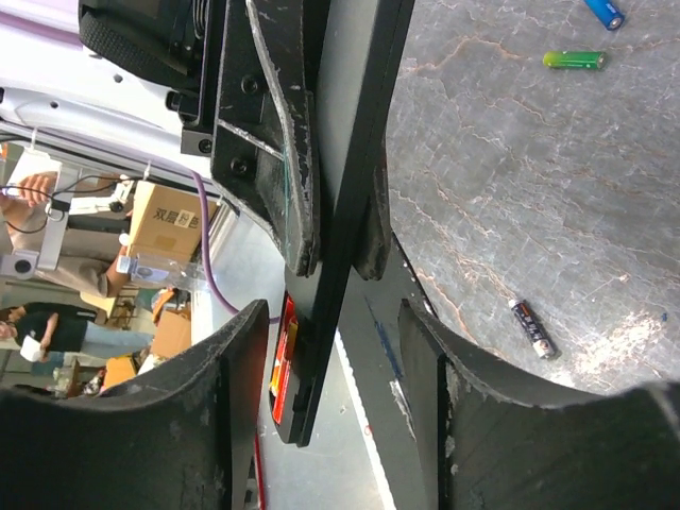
do i go right to grab the blue battery at (612, 18)? Return a boolean. -> true
gripper to the dark battery at (544, 347): go left or go right? -> right
Approach-axis distance from fingertips to the dark battery at (544, 347), please. Measure in centimetres. Just the number. -> 3.6
From the fingertips, how far forward (along the gripper axis) is the blue battery at (612, 18) (centimetres)? Just the number. -> 20.3
